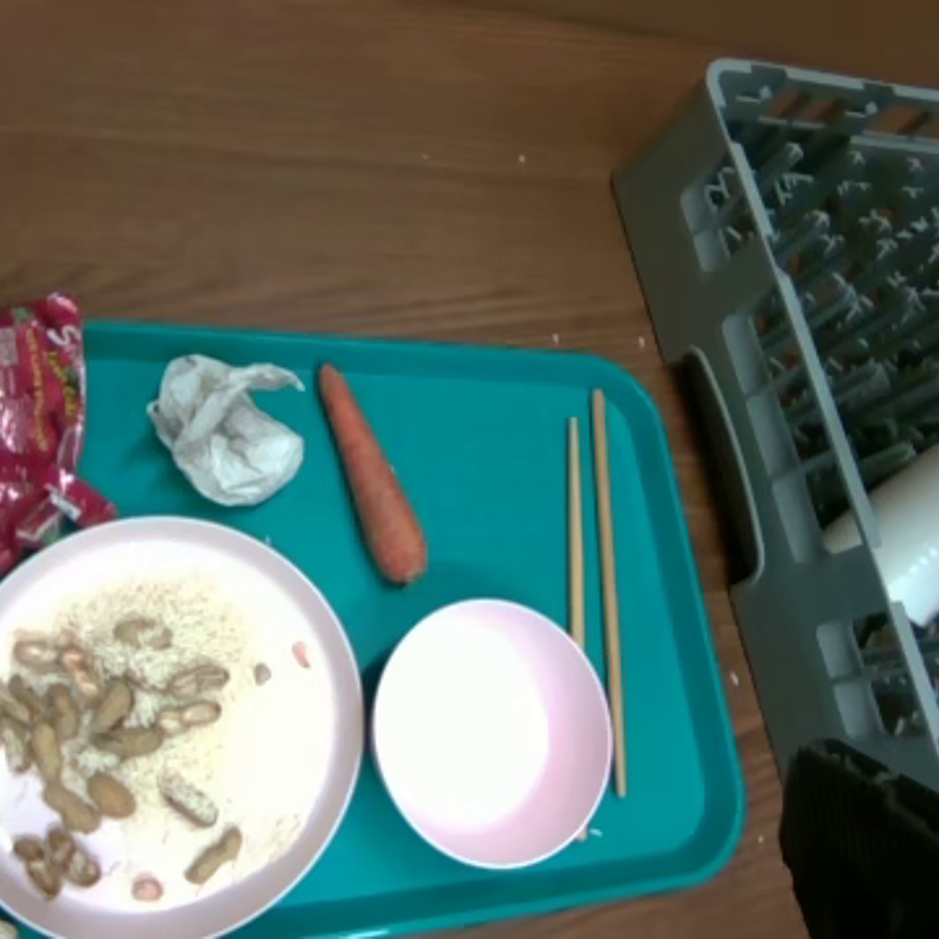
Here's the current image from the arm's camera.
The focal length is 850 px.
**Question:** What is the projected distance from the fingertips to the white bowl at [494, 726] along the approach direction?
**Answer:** 25.9 centimeters

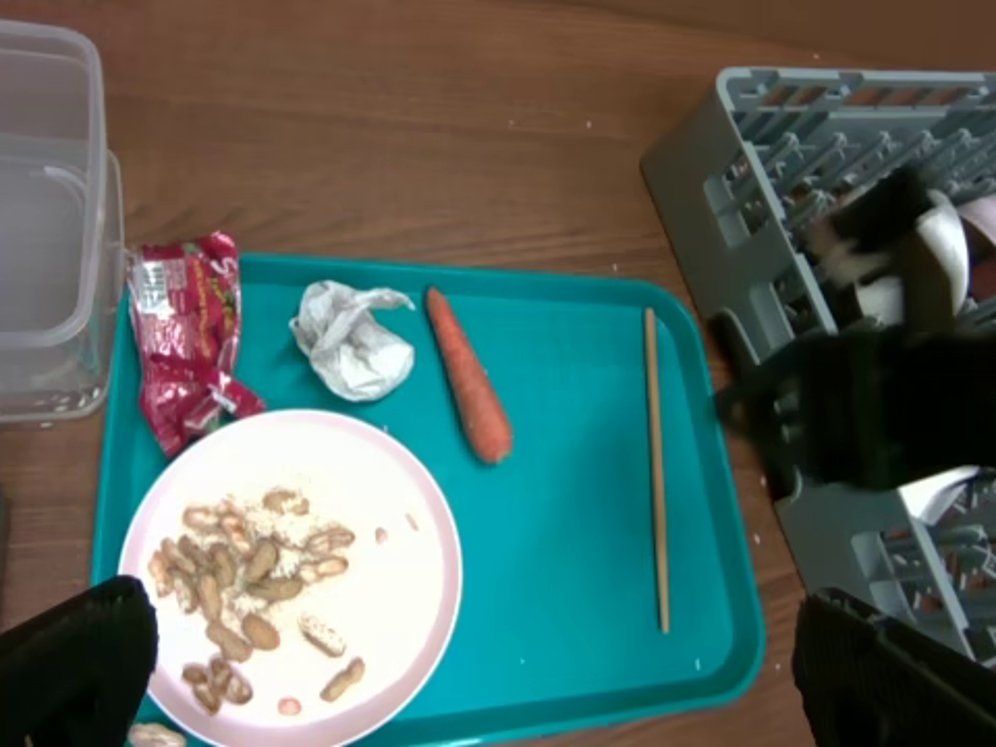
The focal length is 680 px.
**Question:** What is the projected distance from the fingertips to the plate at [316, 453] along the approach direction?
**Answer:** 27.6 centimeters

